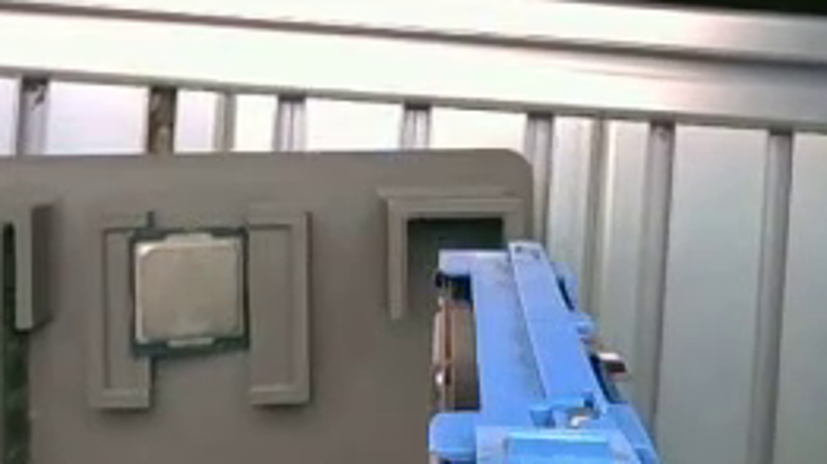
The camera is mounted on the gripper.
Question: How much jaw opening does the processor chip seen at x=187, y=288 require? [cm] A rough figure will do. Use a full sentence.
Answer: The real-world width of the processor chip seen at x=187, y=288 is close to 3 cm.

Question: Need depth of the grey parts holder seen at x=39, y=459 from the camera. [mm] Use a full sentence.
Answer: From the viewpoint of this photo, the grey parts holder seen at x=39, y=459 is 377 mm away.

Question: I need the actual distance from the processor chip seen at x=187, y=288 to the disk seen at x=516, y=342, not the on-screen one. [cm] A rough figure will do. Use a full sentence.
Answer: The straight-line distance between the processor chip seen at x=187, y=288 and the disk seen at x=516, y=342 is 22 cm.

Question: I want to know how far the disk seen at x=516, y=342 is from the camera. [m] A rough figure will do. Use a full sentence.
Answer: From the viewpoint of this photo, the disk seen at x=516, y=342 is 0.17 m away.

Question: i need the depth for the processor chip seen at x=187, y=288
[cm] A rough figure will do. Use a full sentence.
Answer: The processor chip seen at x=187, y=288 is at a depth of 38 cm.

